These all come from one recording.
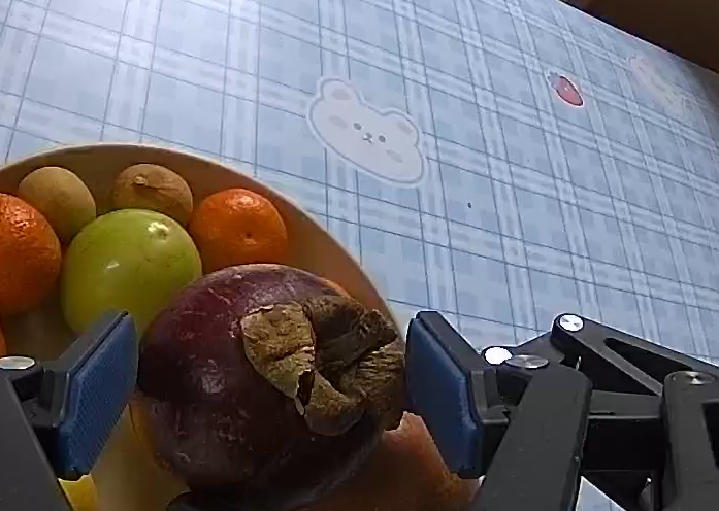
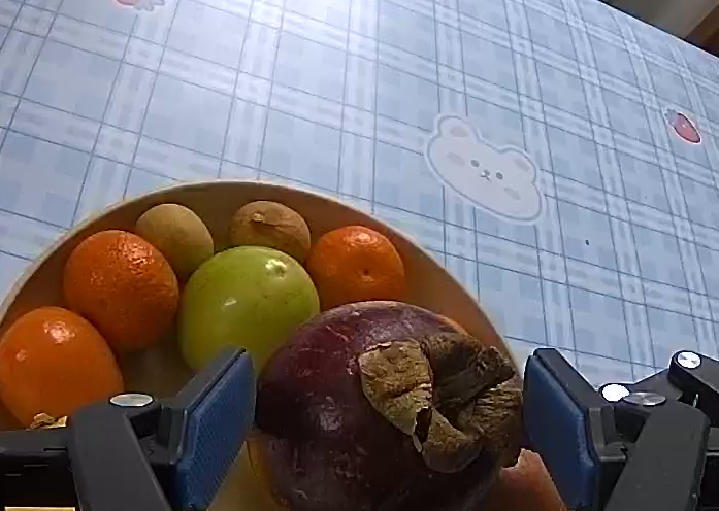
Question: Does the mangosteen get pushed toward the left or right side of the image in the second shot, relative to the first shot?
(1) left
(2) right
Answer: (2)

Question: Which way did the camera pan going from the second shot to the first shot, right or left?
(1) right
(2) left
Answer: (1)

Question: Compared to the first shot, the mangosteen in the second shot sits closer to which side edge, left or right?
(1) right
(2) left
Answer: (1)

